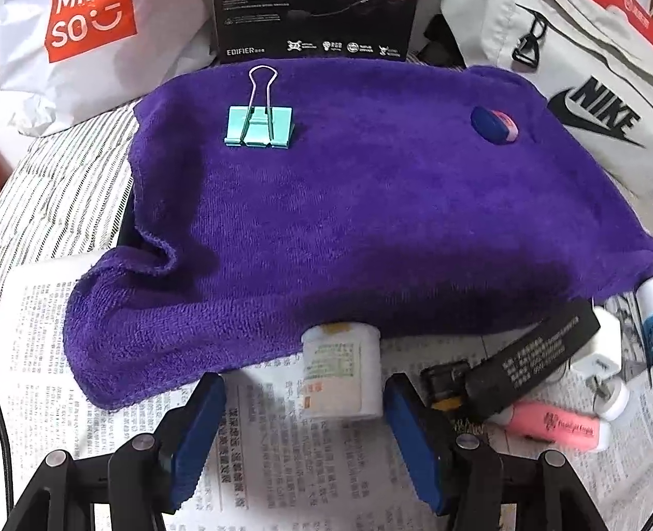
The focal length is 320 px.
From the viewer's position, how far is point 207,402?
0.089 m

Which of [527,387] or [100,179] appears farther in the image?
[100,179]

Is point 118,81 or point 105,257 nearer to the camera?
point 105,257

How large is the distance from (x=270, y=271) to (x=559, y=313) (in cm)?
13.1

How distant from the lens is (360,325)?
0.337 feet

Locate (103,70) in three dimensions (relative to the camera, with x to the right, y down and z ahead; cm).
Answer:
(-18.9, -18.1, 19.0)

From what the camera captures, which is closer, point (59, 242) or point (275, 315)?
point (275, 315)

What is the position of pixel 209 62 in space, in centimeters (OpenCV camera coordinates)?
(-12.1, -22.6, 27.9)

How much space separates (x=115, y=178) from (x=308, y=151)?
136 mm

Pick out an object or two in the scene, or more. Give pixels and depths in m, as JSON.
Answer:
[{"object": "white bottle", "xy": [342, 373], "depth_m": 0.095}, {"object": "black strap", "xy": [533, 358], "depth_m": 0.102}, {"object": "purple towel", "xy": [362, 207], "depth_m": 0.167}, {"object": "little blue-and-pink jar", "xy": [494, 125], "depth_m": 0.215}, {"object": "teal binder clip", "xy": [259, 120], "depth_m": 0.184}]

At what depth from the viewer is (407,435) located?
8.4 cm

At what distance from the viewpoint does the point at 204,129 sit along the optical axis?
0.633 ft

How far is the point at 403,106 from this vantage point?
0.772 feet

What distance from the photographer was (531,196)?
19.2 cm

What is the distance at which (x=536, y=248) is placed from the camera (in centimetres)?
16.5

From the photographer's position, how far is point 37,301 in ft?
0.405

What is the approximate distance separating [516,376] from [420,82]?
0.777 ft

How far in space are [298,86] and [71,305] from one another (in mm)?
211
